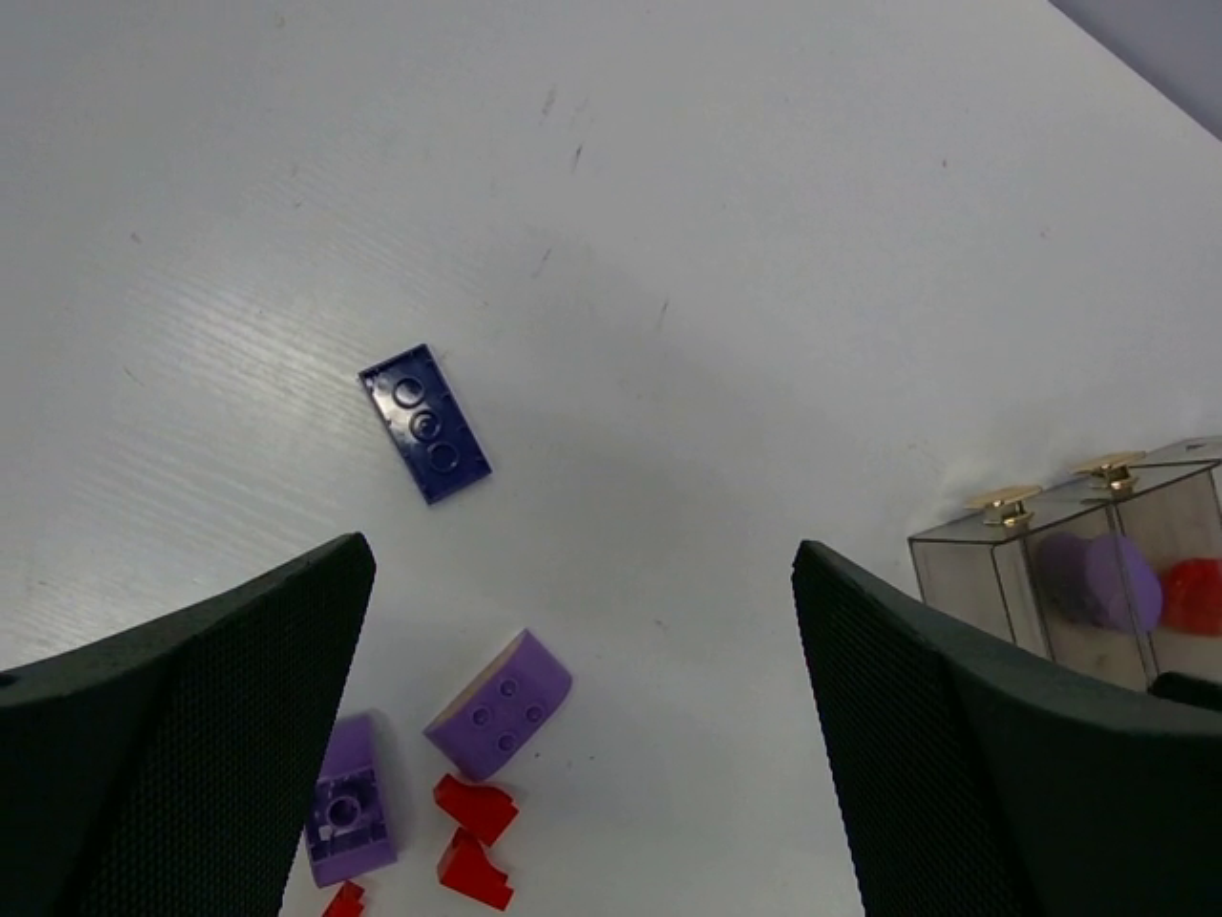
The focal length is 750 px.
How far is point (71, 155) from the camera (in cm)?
29.5
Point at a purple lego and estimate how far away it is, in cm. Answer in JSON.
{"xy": [510, 698], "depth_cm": 31.4}
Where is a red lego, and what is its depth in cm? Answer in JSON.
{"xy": [485, 810], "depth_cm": 31.6}
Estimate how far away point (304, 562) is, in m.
0.13
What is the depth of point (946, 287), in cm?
42.2
